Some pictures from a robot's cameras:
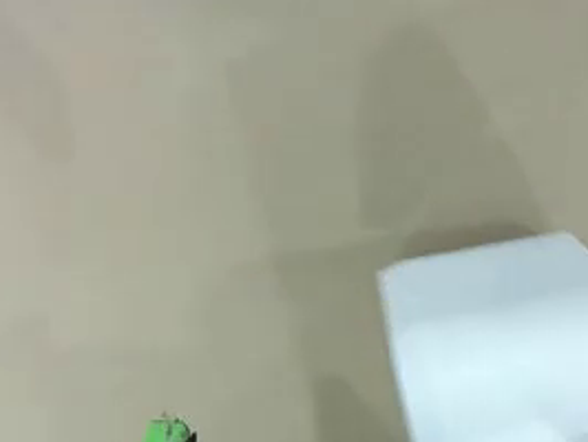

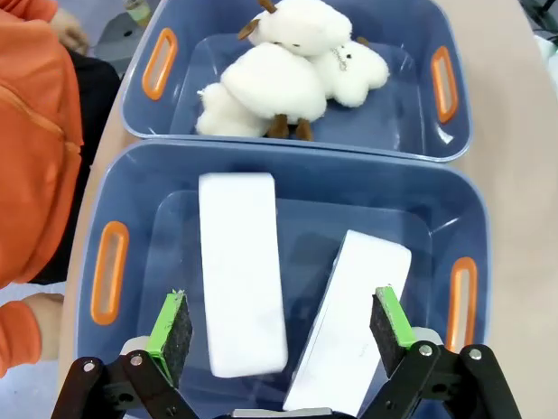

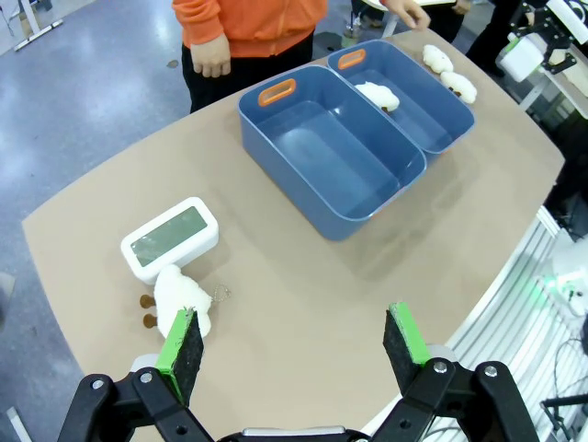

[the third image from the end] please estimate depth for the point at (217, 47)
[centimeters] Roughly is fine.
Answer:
The point at (217, 47) appears at a camera distance of 20 cm.
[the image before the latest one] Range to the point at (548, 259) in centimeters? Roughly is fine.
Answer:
In camera coordinates, the point at (548, 259) has a depth of 28 cm.
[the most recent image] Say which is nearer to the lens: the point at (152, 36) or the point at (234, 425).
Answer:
Between the point at (152, 36) and the point at (234, 425), the one more in the foreground is the point at (234, 425).
